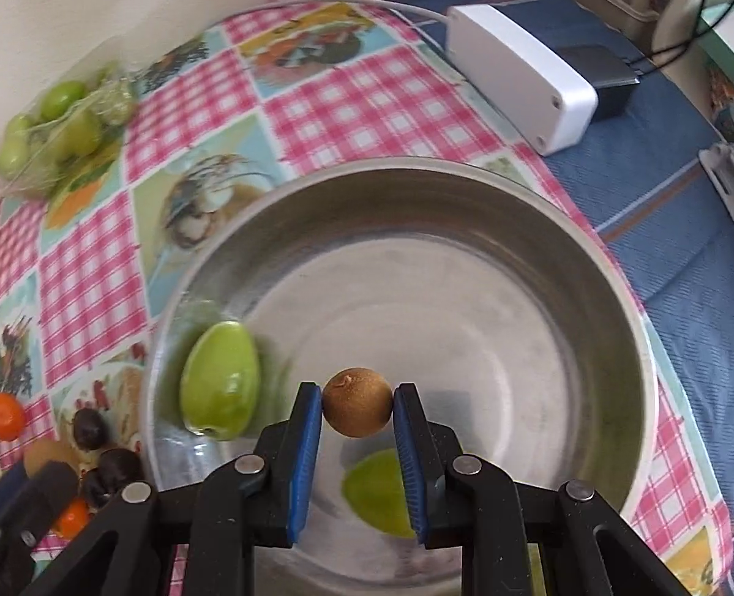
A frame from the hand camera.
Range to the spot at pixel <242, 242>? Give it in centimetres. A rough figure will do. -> 18
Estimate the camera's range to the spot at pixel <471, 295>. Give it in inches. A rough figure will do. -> 7
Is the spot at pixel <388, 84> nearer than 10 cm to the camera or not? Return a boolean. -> false
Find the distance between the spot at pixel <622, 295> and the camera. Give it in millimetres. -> 136
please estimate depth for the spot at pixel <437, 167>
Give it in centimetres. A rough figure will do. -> 17
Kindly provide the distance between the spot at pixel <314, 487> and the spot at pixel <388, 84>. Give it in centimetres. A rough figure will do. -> 26
